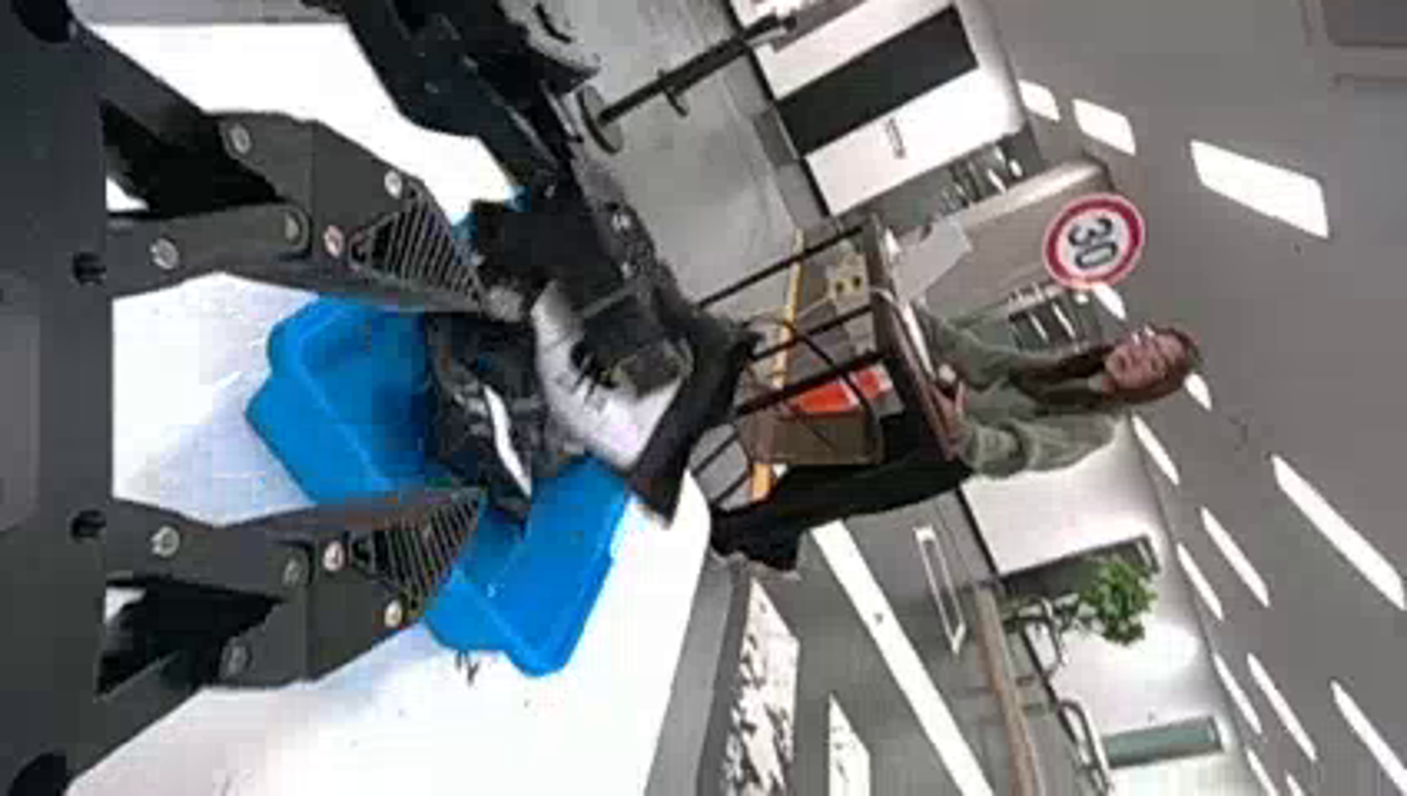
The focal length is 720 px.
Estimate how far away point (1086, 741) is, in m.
6.62
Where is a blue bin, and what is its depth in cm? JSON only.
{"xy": [310, 399], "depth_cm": 33.3}
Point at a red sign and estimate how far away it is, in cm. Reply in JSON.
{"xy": [1096, 233], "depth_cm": 328.1}
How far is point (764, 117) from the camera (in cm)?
658.3
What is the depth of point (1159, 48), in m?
3.77
